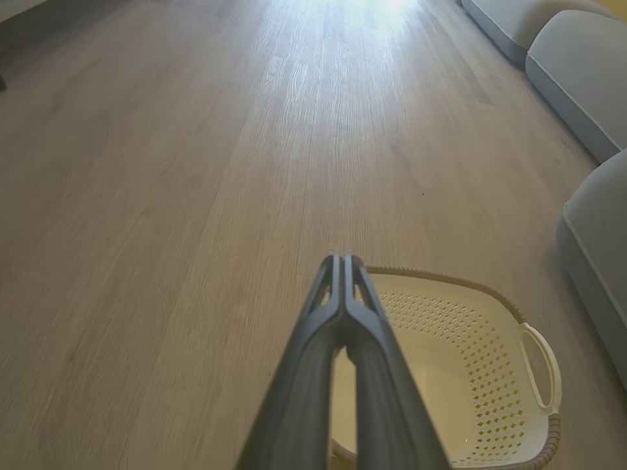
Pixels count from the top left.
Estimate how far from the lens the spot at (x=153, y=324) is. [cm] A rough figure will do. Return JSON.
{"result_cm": 52}
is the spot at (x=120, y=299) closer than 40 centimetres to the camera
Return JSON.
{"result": false}
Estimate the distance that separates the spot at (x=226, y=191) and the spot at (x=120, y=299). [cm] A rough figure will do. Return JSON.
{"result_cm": 29}
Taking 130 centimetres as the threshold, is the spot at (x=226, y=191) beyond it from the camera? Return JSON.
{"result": false}
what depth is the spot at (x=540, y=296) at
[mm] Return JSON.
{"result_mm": 628}
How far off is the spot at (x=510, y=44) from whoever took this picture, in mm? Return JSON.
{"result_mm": 1513}
